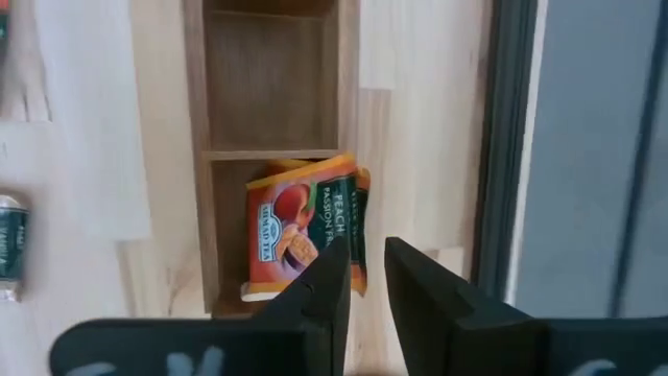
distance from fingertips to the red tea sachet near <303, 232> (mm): 71
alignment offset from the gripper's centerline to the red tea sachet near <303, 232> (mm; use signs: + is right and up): -27, -26
